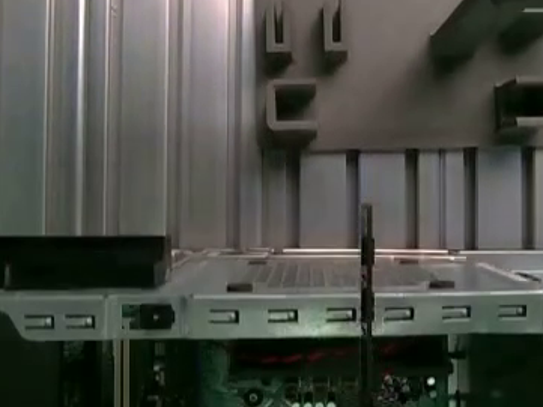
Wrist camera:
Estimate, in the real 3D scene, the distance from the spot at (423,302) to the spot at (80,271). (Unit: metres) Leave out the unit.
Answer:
0.140
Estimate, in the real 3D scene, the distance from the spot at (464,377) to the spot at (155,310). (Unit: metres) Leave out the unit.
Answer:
0.234
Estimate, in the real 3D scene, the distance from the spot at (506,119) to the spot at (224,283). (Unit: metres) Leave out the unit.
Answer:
0.217
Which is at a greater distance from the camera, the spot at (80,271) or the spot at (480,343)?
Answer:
spot at (480,343)
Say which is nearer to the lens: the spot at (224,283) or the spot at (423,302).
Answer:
spot at (423,302)
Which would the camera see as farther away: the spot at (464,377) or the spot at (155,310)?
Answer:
spot at (464,377)
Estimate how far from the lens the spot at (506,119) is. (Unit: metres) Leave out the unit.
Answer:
0.366
